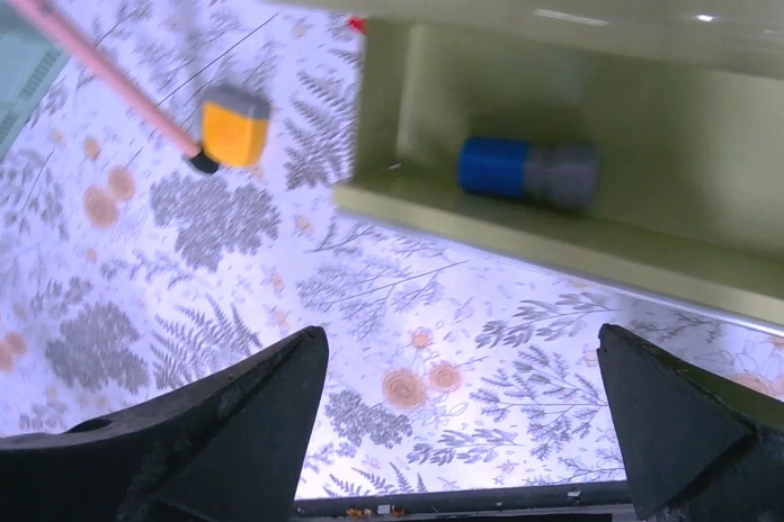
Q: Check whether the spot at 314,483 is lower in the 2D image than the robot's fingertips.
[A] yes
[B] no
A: [A] yes
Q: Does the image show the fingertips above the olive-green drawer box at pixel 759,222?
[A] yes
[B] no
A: [B] no
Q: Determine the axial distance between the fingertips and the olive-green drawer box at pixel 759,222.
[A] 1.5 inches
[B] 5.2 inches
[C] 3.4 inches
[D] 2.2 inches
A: [C] 3.4 inches
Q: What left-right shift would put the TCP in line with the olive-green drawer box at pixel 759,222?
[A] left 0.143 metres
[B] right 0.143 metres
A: [B] right 0.143 metres
